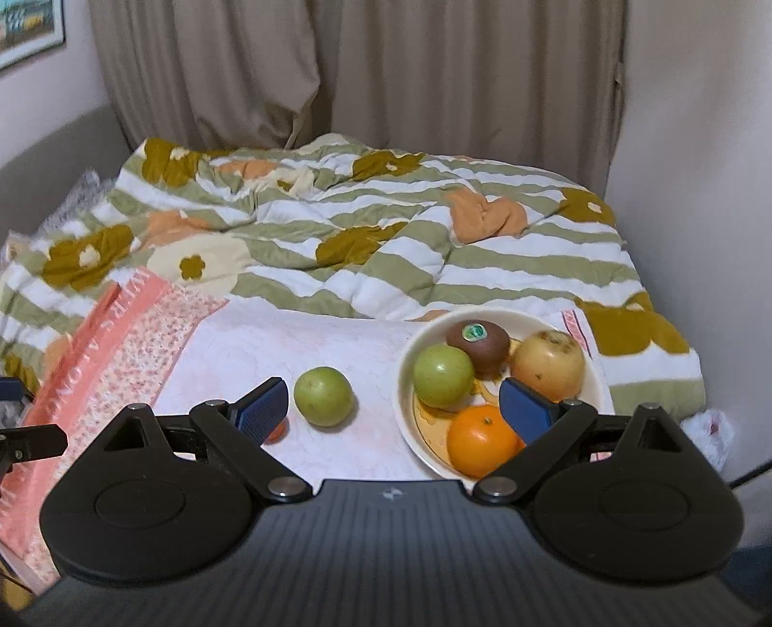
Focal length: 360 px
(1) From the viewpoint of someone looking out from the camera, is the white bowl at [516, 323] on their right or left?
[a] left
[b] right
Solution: b
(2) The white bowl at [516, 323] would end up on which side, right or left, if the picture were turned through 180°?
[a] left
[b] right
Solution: a
